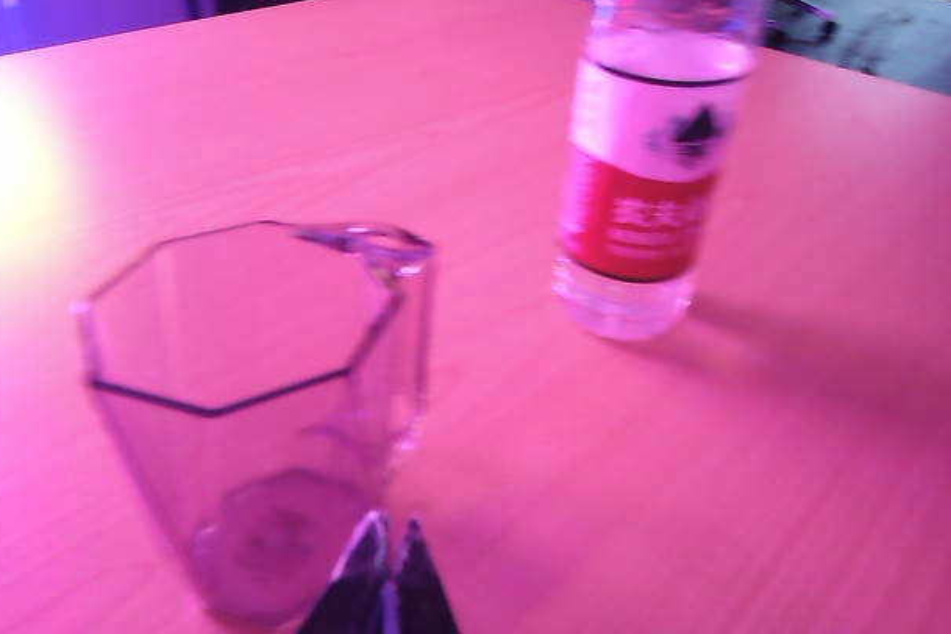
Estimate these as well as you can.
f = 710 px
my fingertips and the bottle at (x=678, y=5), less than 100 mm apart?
no
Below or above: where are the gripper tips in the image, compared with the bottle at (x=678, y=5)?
below
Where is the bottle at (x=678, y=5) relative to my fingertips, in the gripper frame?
right: 82 mm; up: 37 mm; forward: 197 mm
